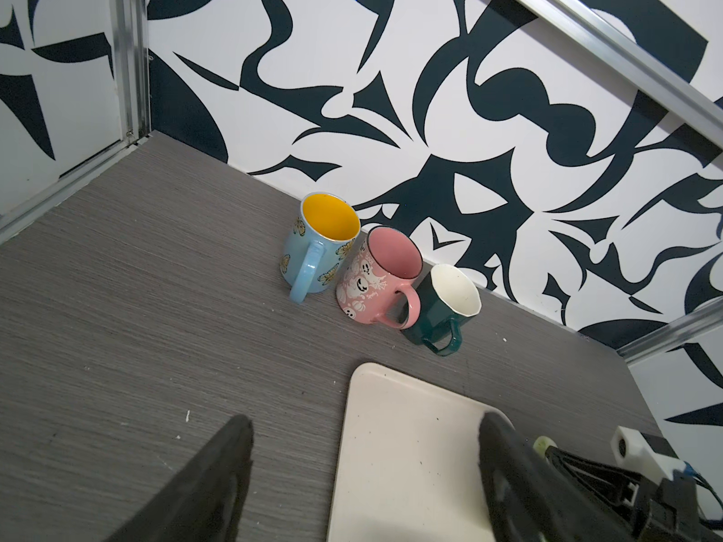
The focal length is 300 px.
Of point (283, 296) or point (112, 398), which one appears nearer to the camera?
point (112, 398)

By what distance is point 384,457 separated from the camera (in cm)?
36.4

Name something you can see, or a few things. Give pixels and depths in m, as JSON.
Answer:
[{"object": "tray", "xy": [410, 446], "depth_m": 0.385}]

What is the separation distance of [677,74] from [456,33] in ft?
1.010

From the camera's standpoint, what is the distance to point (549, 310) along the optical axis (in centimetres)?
73.2

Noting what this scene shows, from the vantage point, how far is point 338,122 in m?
0.505

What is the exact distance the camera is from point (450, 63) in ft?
1.417

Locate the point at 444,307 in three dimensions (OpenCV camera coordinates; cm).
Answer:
(11.0, 4.4, 40.3)

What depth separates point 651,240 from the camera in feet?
1.929

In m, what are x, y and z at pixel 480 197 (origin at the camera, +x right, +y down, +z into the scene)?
(0.223, -0.131, 0.568)

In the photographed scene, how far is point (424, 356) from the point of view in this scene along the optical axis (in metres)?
0.484

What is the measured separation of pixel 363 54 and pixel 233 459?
1.632 ft

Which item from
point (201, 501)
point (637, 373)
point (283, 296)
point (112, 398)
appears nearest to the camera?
point (201, 501)

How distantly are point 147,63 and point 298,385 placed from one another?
1.703 ft

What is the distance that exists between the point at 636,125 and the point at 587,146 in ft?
0.215

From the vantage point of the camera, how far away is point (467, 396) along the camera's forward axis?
0.475 meters

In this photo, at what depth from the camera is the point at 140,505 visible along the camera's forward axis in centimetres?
25.8

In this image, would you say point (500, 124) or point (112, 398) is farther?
point (500, 124)
